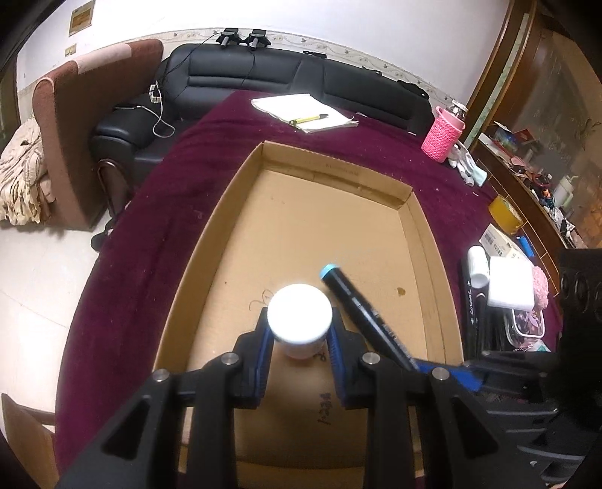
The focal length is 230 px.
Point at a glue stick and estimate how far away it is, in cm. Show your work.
Location: (300, 313)
Opposite edges: (267, 311), (328, 330)
Apparent size = sqrt((328 - 267)^2 + (330 - 311)^2) = 64 px
True size ≈ 2.8 cm
Depth = focal length * true size / apparent size = 230 * 2.8 / 64 = 10.1 cm
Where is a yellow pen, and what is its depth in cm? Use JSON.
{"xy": [307, 119], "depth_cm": 40.7}
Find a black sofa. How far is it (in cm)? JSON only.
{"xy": [282, 72], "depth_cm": 102.1}
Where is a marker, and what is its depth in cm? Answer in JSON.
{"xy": [354, 297], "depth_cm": 14.3}
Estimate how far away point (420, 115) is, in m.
1.237
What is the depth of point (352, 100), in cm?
117.9
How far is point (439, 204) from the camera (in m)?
0.357
